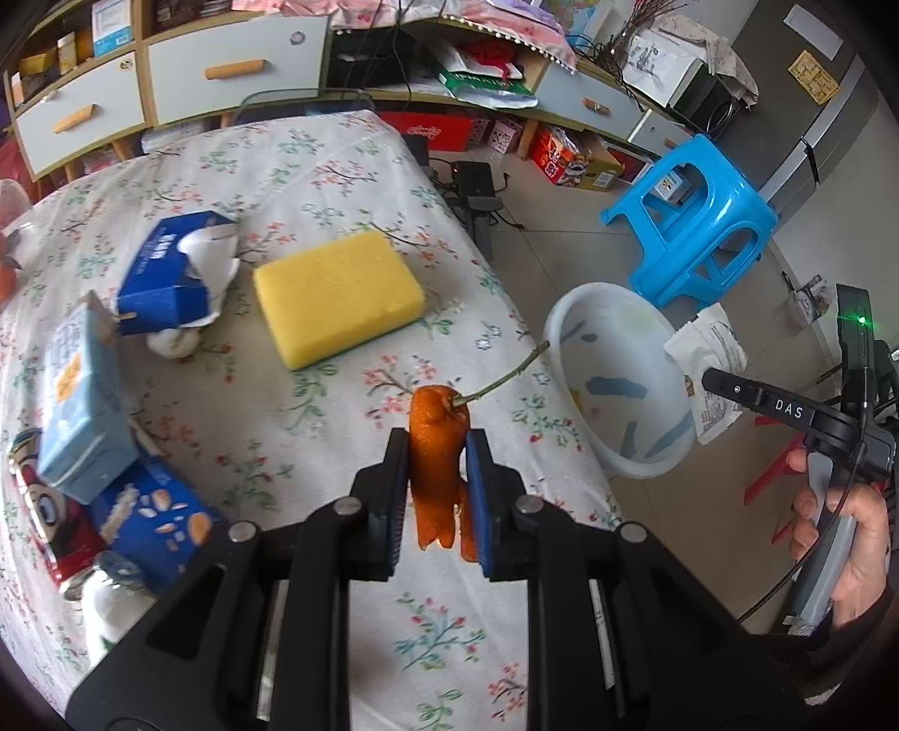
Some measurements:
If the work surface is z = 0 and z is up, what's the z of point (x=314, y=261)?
1.2 inches

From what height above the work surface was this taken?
7.2 inches

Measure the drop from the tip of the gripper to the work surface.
2.2 inches

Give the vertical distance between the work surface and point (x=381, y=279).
1.1 inches

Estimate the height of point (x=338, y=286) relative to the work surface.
1.1 inches

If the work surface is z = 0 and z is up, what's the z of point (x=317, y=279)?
1.2 inches

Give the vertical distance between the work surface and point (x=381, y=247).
1.1 inches

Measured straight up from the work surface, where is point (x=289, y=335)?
1.1 inches

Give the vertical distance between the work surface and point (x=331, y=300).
1.1 inches

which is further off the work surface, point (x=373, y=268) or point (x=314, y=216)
point (x=373, y=268)

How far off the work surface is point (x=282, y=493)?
0.0 inches

